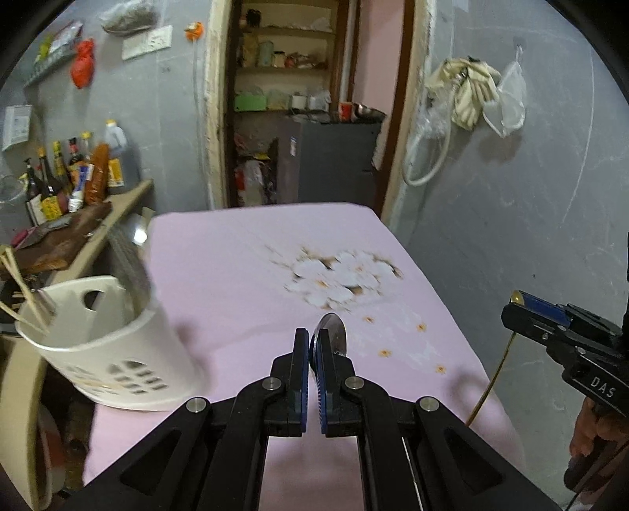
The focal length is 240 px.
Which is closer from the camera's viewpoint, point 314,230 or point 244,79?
point 314,230

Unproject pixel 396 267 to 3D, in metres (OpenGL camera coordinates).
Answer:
(0.147, 0.012, -0.395)

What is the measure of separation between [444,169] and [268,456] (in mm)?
993

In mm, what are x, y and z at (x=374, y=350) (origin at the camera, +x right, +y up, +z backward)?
(74, -89, -266)

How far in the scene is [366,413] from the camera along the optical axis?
6.4 centimetres

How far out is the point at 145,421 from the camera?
17.0cm

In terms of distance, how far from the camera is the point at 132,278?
0.127 metres

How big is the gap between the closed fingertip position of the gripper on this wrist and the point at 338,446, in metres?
0.136

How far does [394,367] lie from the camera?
24.9cm

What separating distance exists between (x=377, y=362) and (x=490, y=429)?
6.74 inches

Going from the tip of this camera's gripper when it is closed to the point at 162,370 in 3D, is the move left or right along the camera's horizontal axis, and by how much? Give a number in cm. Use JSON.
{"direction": "left", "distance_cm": 11.9}

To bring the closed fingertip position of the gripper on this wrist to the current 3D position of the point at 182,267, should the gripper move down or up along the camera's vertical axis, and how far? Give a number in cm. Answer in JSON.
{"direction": "up", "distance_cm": 4.5}

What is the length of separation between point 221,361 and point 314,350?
17.3 cm

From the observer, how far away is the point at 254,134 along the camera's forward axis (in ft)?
5.476

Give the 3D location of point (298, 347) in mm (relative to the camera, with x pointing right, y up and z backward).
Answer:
(-5, -32, -104)

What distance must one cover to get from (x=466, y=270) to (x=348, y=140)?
32.85 inches

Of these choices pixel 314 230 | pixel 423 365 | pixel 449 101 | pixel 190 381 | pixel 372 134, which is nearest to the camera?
pixel 190 381

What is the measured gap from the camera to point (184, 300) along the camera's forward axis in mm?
299

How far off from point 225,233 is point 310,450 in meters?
0.370

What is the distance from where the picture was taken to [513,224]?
51.6 centimetres

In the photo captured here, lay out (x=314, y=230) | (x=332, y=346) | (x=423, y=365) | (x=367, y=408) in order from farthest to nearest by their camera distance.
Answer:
1. (x=314, y=230)
2. (x=423, y=365)
3. (x=332, y=346)
4. (x=367, y=408)

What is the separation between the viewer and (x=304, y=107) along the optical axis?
5.278ft

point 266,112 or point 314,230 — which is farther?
point 266,112

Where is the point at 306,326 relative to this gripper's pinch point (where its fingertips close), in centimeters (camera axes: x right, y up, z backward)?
(-0.5, -2.8, -16.0)

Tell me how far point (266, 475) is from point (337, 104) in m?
2.130

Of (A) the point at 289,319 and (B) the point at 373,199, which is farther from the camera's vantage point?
(B) the point at 373,199

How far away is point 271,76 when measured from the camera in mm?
1474
